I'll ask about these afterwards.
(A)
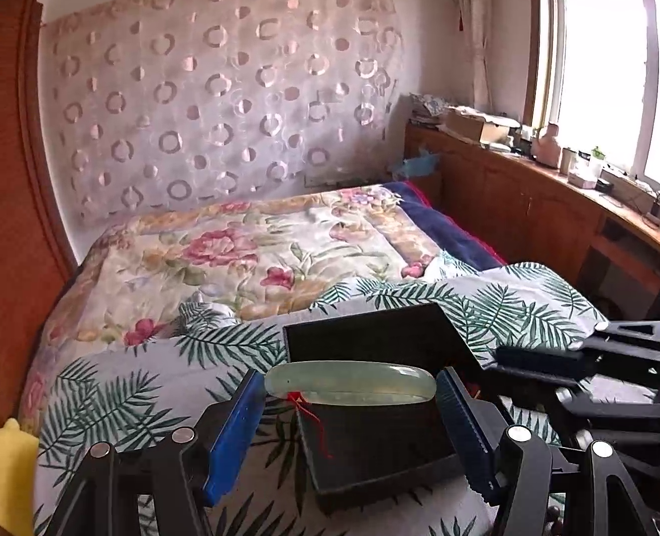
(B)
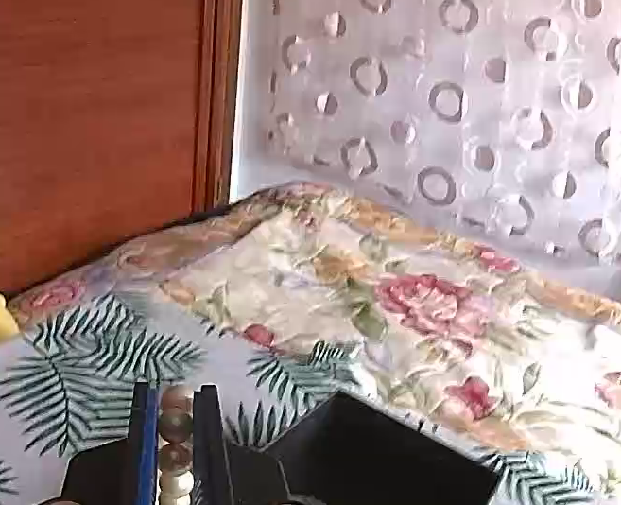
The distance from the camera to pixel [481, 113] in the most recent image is 201 centimeters.
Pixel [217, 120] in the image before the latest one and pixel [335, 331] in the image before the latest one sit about 183 centimeters from each other.
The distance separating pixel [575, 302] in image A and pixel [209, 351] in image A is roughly 45 centimeters.
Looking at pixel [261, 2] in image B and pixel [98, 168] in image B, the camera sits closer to pixel [98, 168] in image B.
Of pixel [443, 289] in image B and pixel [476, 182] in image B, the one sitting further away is pixel [476, 182] in image B.
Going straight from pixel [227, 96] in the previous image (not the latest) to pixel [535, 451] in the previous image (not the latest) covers 198 centimeters.
